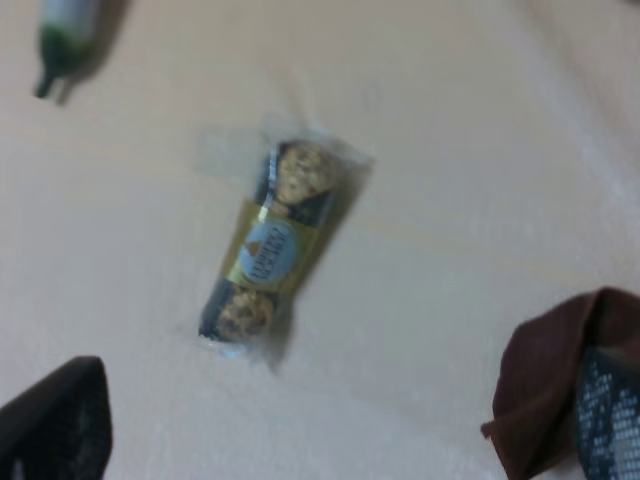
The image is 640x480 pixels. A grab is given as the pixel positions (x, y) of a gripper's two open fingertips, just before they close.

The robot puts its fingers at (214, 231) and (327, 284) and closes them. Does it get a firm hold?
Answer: Yes

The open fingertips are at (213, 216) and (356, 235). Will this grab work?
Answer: Yes

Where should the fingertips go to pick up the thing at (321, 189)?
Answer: [[223, 234], [320, 275]]

